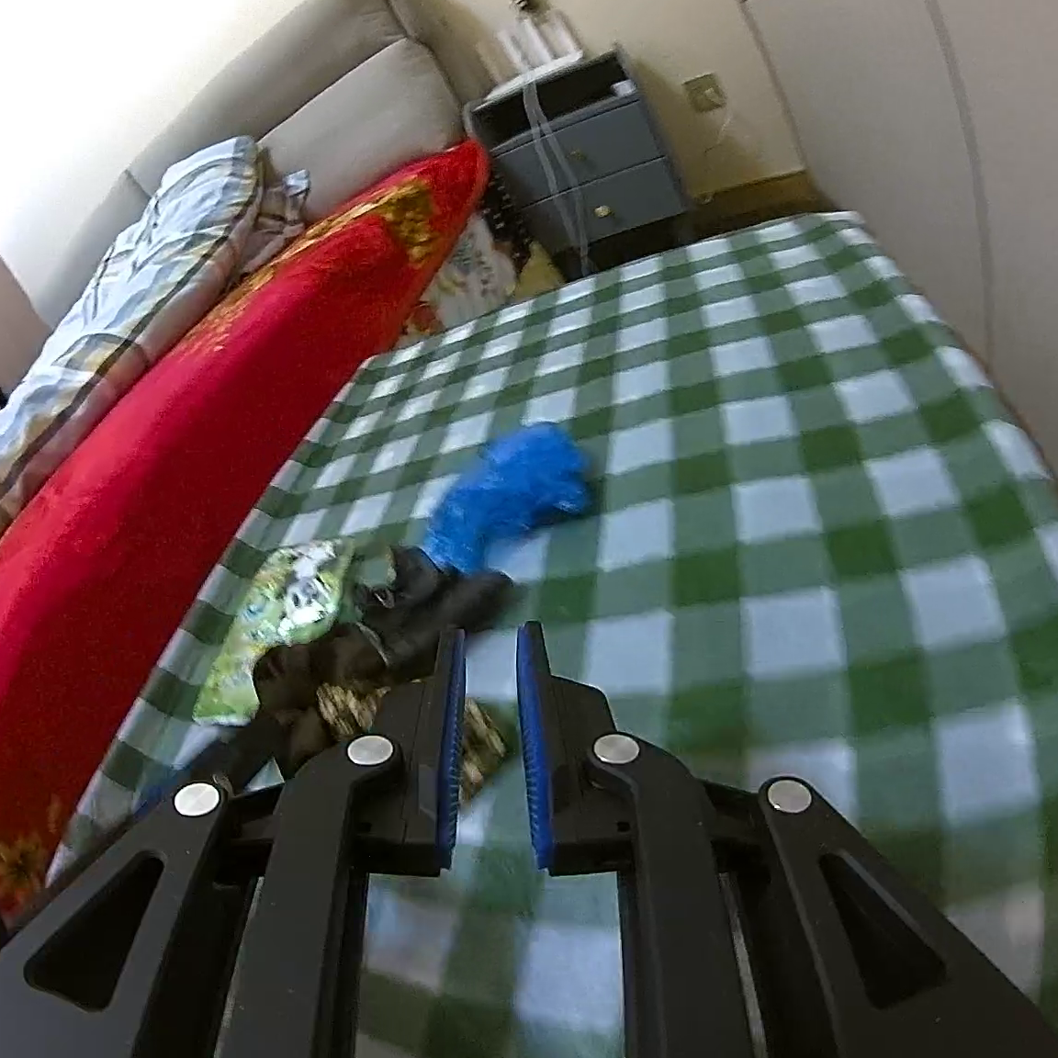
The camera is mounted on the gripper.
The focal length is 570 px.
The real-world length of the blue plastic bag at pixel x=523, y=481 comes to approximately 89 mm.
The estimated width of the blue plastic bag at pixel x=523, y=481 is 41 mm.
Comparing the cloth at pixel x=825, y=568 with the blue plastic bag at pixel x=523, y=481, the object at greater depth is the blue plastic bag.
